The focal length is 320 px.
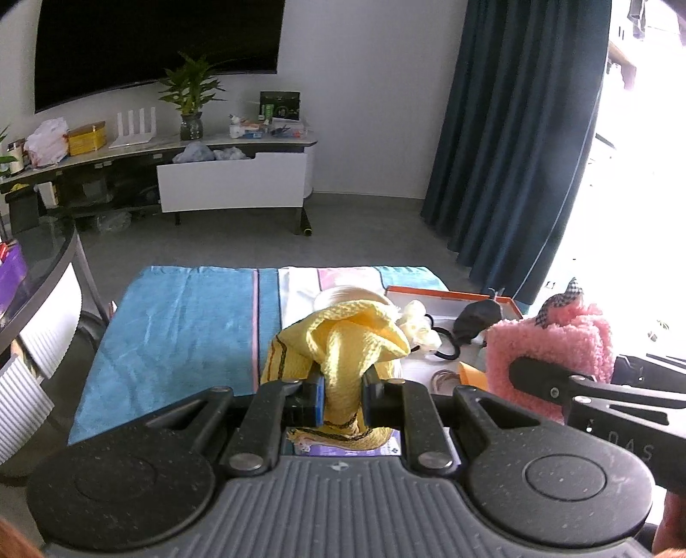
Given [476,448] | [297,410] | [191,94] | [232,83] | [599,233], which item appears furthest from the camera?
[599,233]

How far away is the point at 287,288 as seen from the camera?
1.653 ft

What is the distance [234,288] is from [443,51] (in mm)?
1566

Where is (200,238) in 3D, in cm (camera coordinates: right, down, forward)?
(-63.3, -25.9, 129.0)

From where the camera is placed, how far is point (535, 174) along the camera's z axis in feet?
2.89

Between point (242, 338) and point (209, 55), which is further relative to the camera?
point (209, 55)

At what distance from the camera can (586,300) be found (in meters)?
0.14

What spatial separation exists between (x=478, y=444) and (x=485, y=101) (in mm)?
1482

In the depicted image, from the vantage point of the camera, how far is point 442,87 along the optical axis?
1.34 metres

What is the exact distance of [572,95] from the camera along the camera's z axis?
66.1 cm

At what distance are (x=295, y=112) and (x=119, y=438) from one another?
1.50 m

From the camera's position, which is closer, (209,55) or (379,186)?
(209,55)

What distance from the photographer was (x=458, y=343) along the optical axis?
1.444 feet

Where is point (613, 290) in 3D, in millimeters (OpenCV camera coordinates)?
(1646, -46, 1460)

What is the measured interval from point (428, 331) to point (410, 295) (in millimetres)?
94

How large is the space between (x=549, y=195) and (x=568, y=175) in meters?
0.10

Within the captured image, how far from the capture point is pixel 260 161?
106.1 cm

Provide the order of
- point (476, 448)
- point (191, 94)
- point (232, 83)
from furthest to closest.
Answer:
point (232, 83) > point (191, 94) > point (476, 448)

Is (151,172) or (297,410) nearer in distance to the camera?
(297,410)

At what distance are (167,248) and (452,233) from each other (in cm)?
127.0

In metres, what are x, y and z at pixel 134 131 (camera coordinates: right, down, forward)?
(-0.996, -0.790, 1.126)

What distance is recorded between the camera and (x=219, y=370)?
366 millimetres

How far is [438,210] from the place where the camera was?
5.082ft
